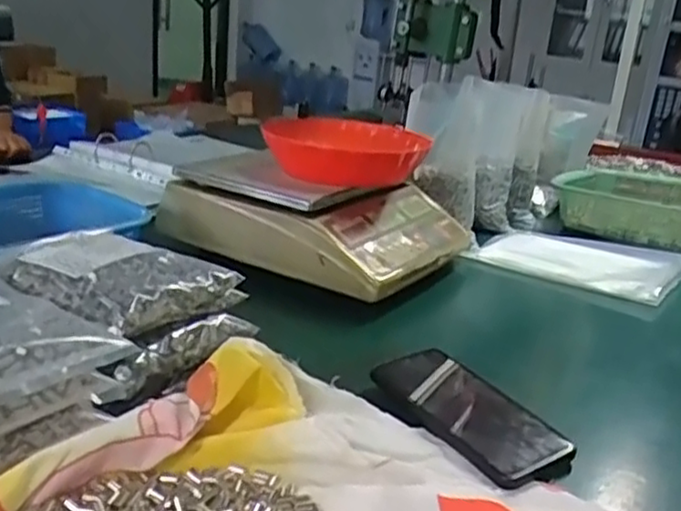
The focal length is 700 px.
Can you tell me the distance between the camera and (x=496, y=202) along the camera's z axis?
41.78 inches

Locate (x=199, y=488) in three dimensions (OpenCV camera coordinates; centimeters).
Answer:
(-8.9, 14.6, 43.6)

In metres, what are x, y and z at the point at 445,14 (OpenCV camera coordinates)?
(0.216, -0.498, 1.438)

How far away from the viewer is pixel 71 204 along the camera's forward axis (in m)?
0.846

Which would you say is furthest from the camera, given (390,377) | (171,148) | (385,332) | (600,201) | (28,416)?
(171,148)

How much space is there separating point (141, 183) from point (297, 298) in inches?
17.61

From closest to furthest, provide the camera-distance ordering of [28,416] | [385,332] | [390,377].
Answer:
[28,416]
[390,377]
[385,332]

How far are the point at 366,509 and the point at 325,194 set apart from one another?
0.408 m

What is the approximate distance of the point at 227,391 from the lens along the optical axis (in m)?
0.495

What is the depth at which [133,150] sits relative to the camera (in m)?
1.121

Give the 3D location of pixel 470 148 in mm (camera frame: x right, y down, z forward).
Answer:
(206, -169, 1099)

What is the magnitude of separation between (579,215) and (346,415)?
26.67 inches

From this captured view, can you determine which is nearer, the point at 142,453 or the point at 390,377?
the point at 142,453

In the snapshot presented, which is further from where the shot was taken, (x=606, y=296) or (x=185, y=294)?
(x=606, y=296)

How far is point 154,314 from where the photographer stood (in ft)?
1.681

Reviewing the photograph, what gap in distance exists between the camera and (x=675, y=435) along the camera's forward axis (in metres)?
0.567

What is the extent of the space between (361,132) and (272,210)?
21.2 cm

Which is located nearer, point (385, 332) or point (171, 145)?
point (385, 332)

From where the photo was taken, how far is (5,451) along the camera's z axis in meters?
0.410

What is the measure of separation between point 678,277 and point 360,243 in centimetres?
44.0

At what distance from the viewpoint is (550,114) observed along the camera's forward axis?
1152mm

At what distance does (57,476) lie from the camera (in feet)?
1.375

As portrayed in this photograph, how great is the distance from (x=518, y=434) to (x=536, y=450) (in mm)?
21
